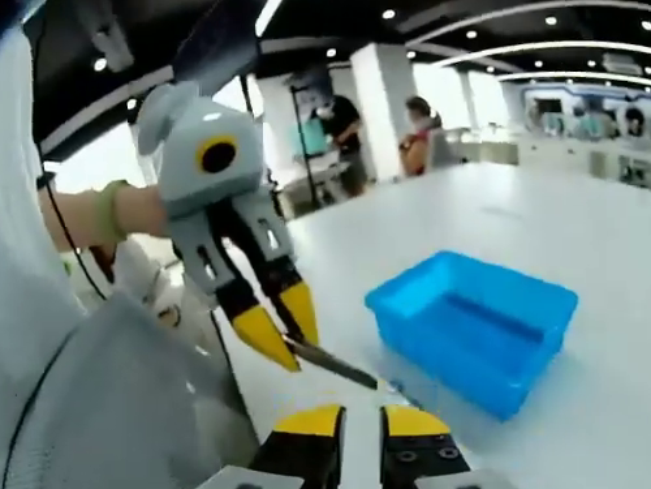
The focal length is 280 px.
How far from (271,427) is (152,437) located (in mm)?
108

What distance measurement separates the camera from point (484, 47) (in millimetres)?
3341

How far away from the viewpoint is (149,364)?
8.18 inches

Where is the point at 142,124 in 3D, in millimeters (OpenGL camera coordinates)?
(-121, 80, -139)

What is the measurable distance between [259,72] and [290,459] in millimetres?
4720

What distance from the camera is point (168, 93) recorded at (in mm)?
143

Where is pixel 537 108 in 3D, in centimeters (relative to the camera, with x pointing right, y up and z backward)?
(354.1, 250.5, -333.2)

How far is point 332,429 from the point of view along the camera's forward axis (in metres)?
0.08

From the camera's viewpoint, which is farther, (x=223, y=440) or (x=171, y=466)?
(x=223, y=440)

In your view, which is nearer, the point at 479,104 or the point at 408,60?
the point at 408,60

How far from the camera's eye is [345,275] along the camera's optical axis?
0.43 m

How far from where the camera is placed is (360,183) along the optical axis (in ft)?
8.44

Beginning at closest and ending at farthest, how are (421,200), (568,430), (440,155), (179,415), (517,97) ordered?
(568,430) → (179,415) → (421,200) → (440,155) → (517,97)

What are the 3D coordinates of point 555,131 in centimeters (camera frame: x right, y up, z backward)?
(377.6, 207.5, -318.6)

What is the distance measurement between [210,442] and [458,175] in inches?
42.01

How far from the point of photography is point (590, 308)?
0.19 metres

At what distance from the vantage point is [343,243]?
564 mm

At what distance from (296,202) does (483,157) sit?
7.402 ft

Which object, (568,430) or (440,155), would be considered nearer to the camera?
(568,430)

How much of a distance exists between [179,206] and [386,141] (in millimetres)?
3988

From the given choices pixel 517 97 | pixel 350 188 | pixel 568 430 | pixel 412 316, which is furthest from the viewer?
pixel 517 97

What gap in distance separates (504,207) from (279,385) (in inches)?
22.32

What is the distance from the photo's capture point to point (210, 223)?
190mm
